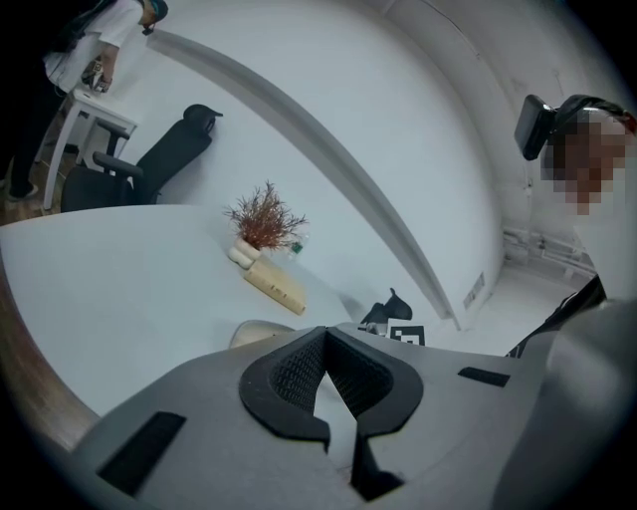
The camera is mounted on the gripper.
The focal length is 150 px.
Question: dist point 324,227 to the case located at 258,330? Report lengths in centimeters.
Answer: Close to 87.0 centimeters.

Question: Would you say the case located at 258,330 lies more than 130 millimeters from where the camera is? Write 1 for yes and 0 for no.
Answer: 1

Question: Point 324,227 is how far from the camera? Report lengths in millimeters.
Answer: Somewhere near 1036 millimeters.

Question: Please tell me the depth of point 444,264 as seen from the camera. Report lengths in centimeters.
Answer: 123.5 centimeters, roughly.

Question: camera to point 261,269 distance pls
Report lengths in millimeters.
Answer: The depth is 458 millimeters.

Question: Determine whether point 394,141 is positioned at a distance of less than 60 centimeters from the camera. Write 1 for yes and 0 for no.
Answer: 0

